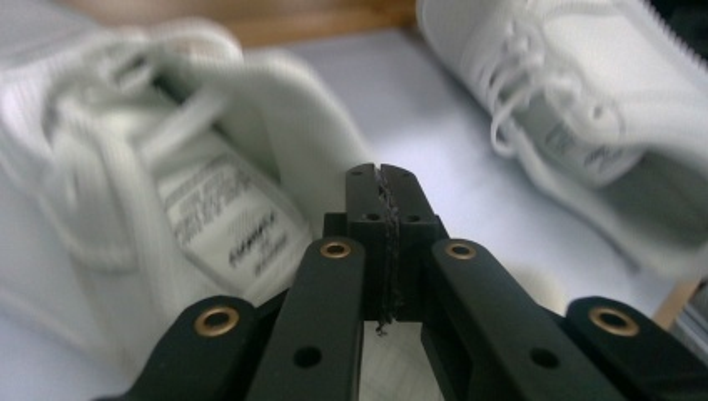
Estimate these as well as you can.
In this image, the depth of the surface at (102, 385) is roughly 0.119 meters.
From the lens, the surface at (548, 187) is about 0.237 meters away.
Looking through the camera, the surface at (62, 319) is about 0.122 meters away.
